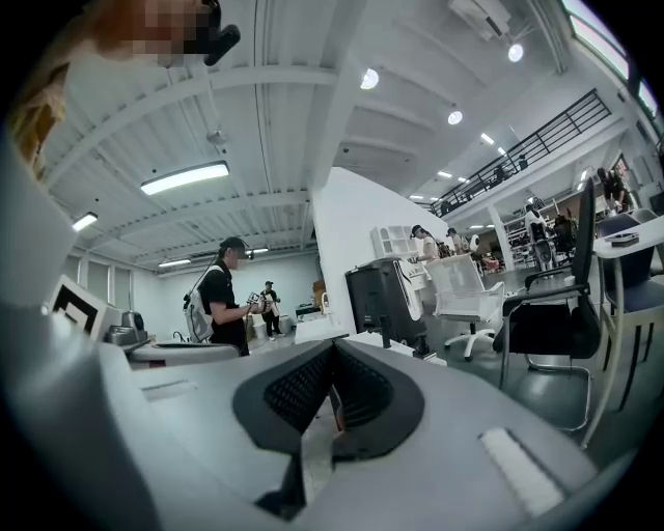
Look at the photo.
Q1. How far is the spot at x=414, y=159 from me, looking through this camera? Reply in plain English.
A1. I'd estimate 5.47 m.

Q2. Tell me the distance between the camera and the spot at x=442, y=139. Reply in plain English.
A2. 3.96 m from the camera.

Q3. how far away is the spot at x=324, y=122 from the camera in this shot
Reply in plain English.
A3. Approximately 1.20 m.

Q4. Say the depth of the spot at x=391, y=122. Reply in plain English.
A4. The camera is 3.87 m from the spot at x=391, y=122.

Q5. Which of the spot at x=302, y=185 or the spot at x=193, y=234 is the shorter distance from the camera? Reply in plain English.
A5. The spot at x=302, y=185, I think.

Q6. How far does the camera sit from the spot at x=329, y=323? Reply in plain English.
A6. It's roughly 1.64 m from the lens.

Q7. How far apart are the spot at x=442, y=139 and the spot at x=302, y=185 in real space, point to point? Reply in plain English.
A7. 5.49 m

